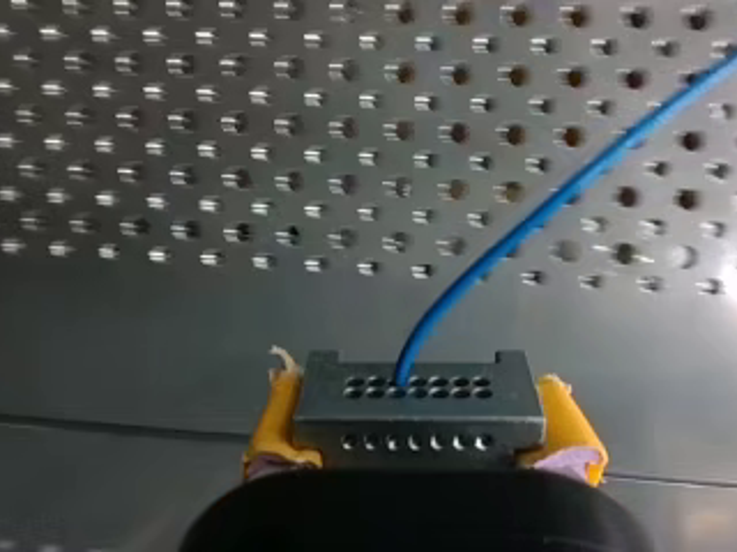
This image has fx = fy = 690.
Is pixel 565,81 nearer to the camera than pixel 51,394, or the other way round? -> pixel 565,81
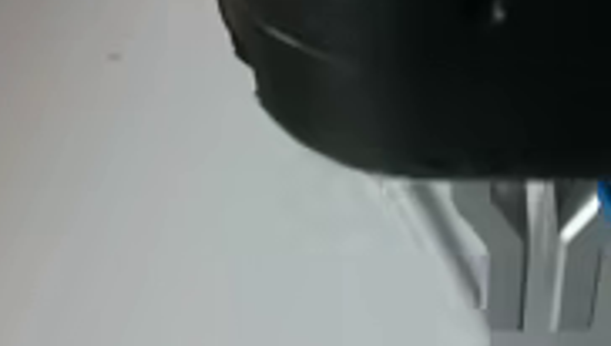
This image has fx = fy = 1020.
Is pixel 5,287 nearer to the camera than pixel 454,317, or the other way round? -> pixel 454,317
